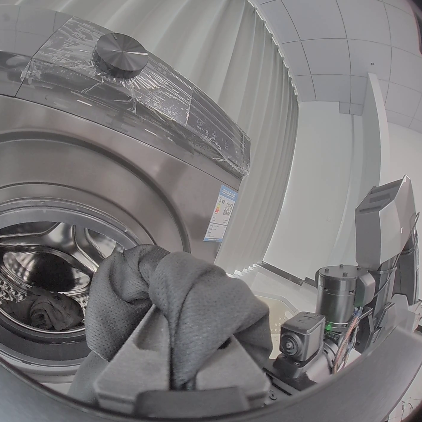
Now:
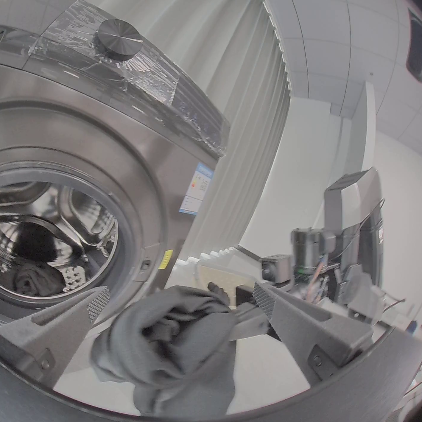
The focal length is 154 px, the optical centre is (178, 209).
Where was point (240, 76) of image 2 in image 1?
[248, 87]
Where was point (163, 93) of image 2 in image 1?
[177, 111]
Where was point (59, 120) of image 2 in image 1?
[62, 152]
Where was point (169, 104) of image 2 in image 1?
[184, 124]
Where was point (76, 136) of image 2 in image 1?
[83, 168]
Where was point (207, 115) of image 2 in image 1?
[226, 132]
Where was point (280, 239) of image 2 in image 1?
[306, 252]
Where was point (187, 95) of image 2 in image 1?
[203, 112]
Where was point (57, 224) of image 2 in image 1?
[74, 254]
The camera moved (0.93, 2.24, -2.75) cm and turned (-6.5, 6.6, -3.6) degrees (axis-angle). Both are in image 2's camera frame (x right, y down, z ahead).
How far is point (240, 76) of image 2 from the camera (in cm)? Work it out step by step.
In image 1: (248, 87)
Lens distortion: too large to triangulate
Depth by eye ~ 85.8 cm
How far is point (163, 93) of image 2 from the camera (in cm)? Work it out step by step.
In image 1: (177, 111)
Lens distortion: too large to triangulate
Depth by eye ~ 18.5 cm
